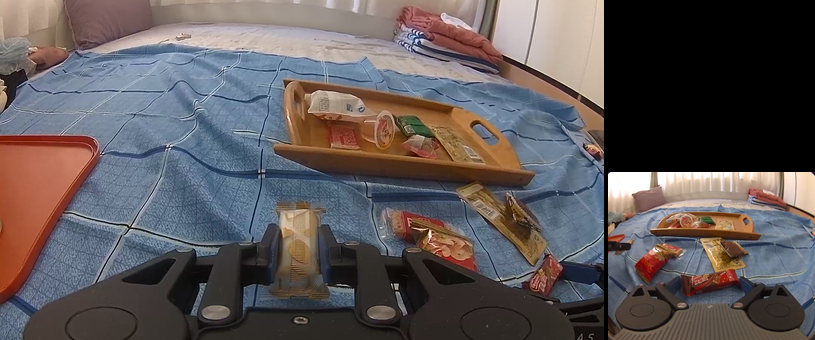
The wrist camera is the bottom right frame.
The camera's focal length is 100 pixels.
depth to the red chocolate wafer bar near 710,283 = 5.4 inches
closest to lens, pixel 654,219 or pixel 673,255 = pixel 673,255
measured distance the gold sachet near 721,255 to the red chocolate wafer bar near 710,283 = 3.4 inches
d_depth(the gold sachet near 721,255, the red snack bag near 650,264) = 2.3 inches
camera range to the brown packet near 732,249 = 7.7 inches
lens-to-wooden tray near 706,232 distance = 10.9 inches
